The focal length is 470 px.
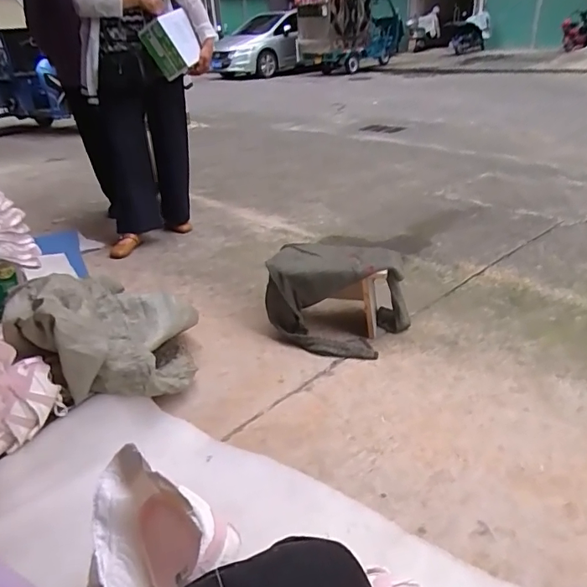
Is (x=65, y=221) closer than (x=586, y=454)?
No

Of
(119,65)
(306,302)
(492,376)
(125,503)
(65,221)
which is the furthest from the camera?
(65,221)

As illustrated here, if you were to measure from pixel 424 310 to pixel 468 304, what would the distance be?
0.168 m

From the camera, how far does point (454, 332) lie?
147.1cm

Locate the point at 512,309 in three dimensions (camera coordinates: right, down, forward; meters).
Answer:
(0.748, 0.056, 1.595)

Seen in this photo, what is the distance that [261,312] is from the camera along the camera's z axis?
1.618 m

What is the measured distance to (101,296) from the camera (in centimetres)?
120.6

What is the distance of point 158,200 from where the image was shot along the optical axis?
9.070 feet

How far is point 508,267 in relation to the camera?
6.201 ft

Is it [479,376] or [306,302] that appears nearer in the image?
[479,376]

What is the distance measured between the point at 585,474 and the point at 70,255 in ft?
6.508

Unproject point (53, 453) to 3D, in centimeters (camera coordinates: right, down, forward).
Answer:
(-52.8, 35.1, 102.7)

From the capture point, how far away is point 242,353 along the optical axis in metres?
1.374

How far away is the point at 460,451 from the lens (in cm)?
102.6

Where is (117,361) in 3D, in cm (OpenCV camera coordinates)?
(-39.9, 15.5, 106.3)

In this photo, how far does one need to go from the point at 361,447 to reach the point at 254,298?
2.631 ft

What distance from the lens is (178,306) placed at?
51.03 inches

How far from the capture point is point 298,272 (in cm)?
138.0

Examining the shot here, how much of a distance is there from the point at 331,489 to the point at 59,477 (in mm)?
578

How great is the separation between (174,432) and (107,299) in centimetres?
38.3

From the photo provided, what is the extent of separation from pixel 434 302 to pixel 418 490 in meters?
0.836

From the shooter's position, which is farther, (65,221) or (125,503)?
(65,221)

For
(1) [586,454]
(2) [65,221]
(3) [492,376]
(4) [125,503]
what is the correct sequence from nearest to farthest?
1. (4) [125,503]
2. (1) [586,454]
3. (3) [492,376]
4. (2) [65,221]
